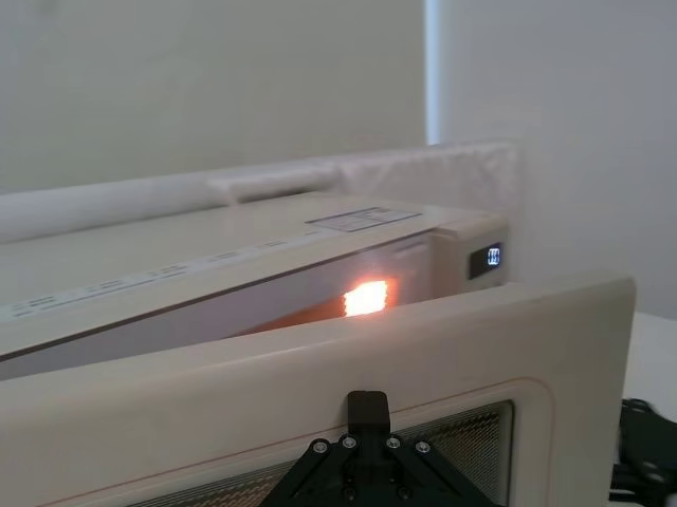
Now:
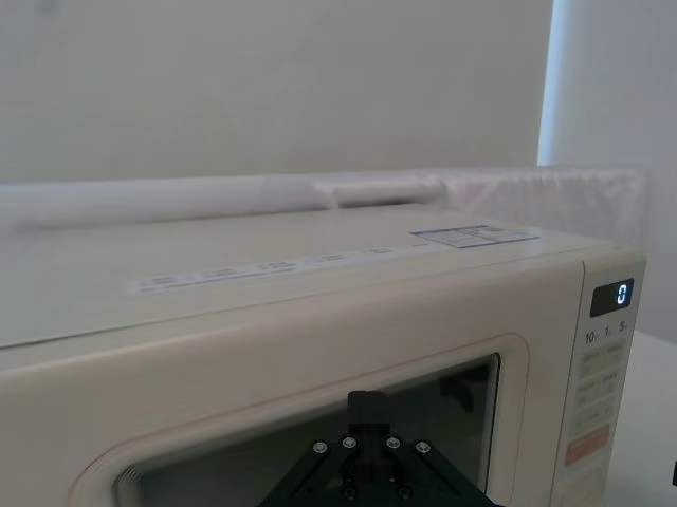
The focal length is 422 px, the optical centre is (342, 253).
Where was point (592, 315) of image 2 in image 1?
[470, 278]
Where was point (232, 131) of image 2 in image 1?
[114, 133]
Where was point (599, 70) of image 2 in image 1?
[471, 53]
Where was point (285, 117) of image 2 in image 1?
[171, 115]
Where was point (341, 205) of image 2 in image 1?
[240, 200]
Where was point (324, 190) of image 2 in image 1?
[219, 187]
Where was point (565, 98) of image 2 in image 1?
[446, 80]
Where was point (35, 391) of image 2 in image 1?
out of view
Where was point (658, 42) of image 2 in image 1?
[515, 28]
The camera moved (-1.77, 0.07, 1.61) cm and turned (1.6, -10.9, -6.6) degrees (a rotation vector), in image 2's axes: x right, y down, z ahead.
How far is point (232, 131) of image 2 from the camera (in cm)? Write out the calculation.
In image 1: (114, 133)
Lens distortion: small
Corrected for the turn = (114, 133) rotated by (-1.6, 10.9, 6.6) degrees = (223, 135)
Shift in x = 223 − 232 = -9 px, too small to triangulate
Estimated depth ≈ 56.0 cm
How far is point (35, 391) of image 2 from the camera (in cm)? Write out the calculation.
In image 1: out of view, so can't triangulate
Estimated depth ≈ 14.6 cm
